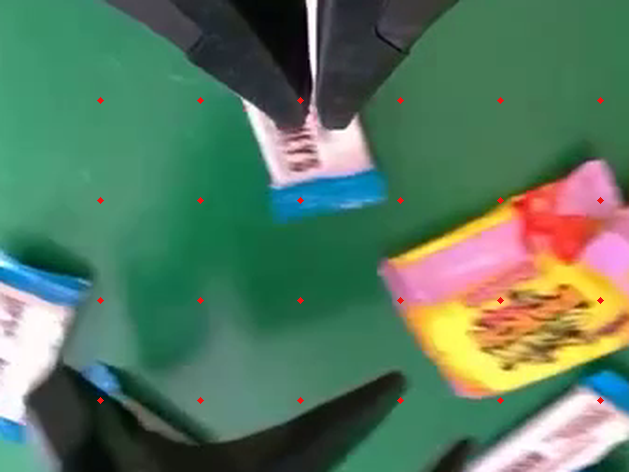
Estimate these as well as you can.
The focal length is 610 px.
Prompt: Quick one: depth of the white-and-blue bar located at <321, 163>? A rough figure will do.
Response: Approximately 175 mm.

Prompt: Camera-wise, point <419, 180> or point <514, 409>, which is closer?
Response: Point <419, 180> is closer.

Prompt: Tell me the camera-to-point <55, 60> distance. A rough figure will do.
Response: Approximately 175 mm.

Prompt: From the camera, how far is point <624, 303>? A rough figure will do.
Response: Point <624, 303> sits about 187 mm away.

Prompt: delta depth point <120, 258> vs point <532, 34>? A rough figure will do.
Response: by 60 mm

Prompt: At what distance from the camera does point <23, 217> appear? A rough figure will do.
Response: I'd say 209 mm.

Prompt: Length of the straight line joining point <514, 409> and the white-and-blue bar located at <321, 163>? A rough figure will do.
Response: I'd say 132 mm.

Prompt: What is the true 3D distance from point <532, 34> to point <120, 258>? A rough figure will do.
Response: Just about 151 mm.

